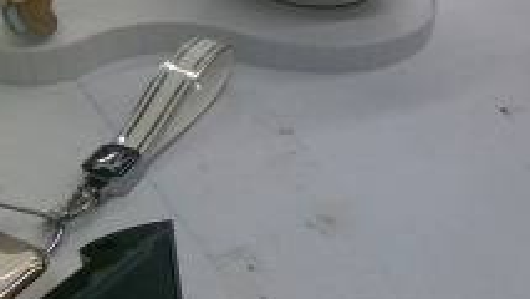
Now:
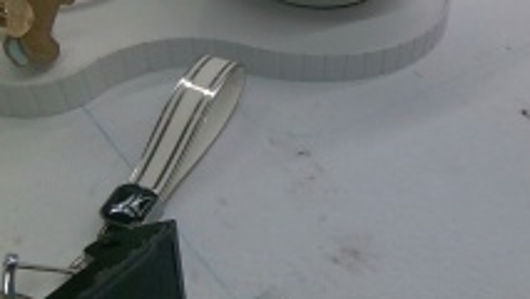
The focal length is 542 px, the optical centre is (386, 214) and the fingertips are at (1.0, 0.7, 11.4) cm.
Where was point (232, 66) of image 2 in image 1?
[221, 46]
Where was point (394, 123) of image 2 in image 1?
[376, 111]
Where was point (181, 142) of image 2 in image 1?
[166, 111]
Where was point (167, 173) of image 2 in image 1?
[152, 136]
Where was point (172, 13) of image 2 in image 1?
[169, 3]
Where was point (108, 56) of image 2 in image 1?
[103, 33]
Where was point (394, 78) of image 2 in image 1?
[379, 73]
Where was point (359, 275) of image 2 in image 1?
[332, 239]
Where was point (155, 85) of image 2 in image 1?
[147, 66]
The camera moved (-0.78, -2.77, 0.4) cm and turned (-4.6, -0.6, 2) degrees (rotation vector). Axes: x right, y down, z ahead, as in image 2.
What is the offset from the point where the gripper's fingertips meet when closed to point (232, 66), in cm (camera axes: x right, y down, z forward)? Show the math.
Same point in image 1: (221, 46)
Lens distortion: small
Corrected for the turn = (221, 46) rotated by (4.6, 0.6, -2) degrees = (216, 4)
Shift in y = 4 - 66 = -62 px
Pixels from centre = 4 - 214 = -210 px
Depth = (focal length * move down - pixels from centre * move ahead) / shift = (542 * (-2.77) - (-210) * 0.4) / (-62) = (-1501.34 - (-84)) / (-62) = -1417.34 / (-62) = 22.9 cm
Right of the camera = (x - centre x) * depth / focal length = (232 - 386) * 22.9 / 542 = -6.5 cm
Down from the camera = (y - centre y) * depth / focal length = (66 - 214) * 22.9 / 542 = -6.3 cm
Offset = (right, down, depth) - fingertips = (-6.5, -6.3, 22.9) - (1.0, 0.7, 11.4) = (-7.5, -7.0, 11.5) cm
Would the fingertips close on that exact spot? no
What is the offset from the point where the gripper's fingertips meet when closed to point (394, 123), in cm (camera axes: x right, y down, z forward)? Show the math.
Same point in image 1: (376, 111)
Lens distortion: small
Corrected for the turn = (376, 111) rotated by (4.6, 0.6, -2) degrees = (377, 65)
Shift in y = 65 - 123 = -58 px
Pixels from centre = 65 - 214 = -149 px
Depth = (focal length * move down - pixels from centre * move ahead) / shift = (542 * (-2.77) - (-149) * 0.4) / (-58) = (-1501.34 - (-59.6)) / (-58) = -1441.74 / (-58) = 24.9 cm
Right of the camera = (x - centre x) * depth / focal length = (394 - 386) * 24.9 / 542 = 0.4 cm
Down from the camera = (y - centre y) * depth / focal length = (123 - 214) * 24.9 / 542 = -4.2 cm
Offset = (right, down, depth) - fingertips = (0.4, -4.2, 24.9) - (1.0, 0.7, 11.4) = (-0.6, -4.9, 13.5) cm
Would the fingertips close on that exact spot? no
